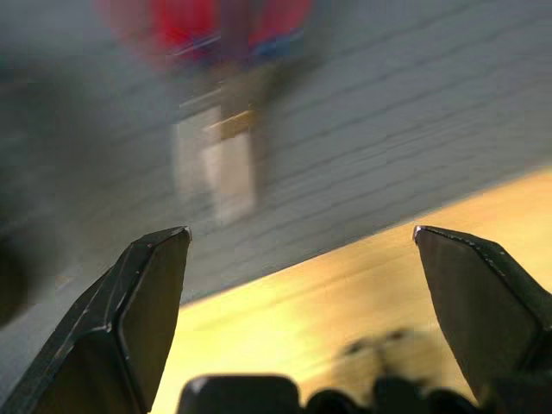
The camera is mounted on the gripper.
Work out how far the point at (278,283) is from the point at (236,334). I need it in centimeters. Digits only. 5.7
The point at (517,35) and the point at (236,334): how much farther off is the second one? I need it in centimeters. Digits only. 7.8
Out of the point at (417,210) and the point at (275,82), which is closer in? point at (275,82)
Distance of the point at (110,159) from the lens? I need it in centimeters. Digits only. 20.1
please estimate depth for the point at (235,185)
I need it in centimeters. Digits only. 23.7
